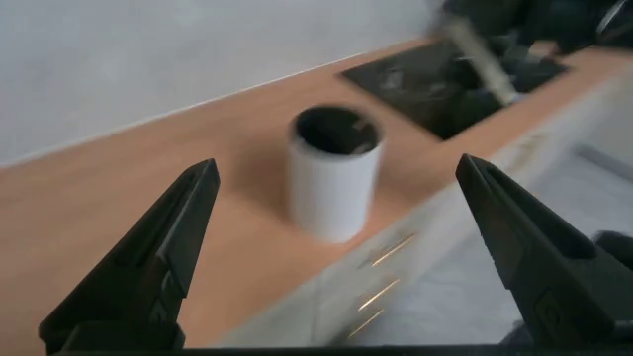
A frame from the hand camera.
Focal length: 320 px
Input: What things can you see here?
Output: I can see a countertop, a round container, a dark panel that looks like a cooktop, cabinet fronts with handles, and two gripper fingers.
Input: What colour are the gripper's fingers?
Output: They are black.
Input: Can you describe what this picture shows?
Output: It is a blurry, tilted view from a gripper facing a kitchen-like counter, with a cylindrical container standing on top and pale cabinet fronts below.
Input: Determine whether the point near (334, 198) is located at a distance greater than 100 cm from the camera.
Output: no
